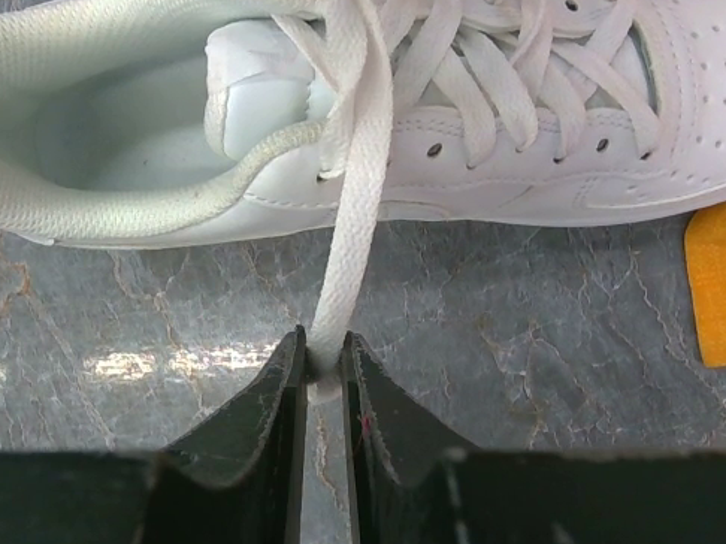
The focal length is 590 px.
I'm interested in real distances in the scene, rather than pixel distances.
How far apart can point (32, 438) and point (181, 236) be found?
6.21 inches

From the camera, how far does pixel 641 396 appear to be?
23.6 cm

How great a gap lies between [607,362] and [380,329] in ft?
0.30

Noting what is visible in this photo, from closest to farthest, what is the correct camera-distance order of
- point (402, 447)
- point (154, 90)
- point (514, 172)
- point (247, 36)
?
point (402, 447) < point (247, 36) < point (514, 172) < point (154, 90)

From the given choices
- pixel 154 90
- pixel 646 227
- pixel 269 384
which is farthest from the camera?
pixel 646 227

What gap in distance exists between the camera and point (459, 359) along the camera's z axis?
0.24 meters

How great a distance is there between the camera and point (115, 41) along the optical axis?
155mm

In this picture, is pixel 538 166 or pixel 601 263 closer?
pixel 538 166

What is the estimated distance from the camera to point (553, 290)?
0.23 metres

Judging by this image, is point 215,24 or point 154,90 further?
point 154,90

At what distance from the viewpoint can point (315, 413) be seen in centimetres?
24.3

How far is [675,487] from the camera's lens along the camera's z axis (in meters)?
0.03

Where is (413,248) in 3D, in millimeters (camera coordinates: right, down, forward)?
(20, -9, 237)

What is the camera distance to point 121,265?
243 mm

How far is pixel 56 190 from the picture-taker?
0.15 metres

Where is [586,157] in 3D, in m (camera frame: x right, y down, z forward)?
(0.059, -0.030, 0.158)

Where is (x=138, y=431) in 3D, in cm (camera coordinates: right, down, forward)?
(-9.7, 6.9, 24.7)

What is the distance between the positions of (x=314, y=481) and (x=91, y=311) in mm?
119

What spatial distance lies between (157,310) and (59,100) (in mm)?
95

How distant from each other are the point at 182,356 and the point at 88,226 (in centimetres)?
10.3

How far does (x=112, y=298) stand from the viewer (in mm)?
244

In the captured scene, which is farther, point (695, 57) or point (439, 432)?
point (695, 57)

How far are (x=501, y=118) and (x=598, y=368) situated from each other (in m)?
0.14
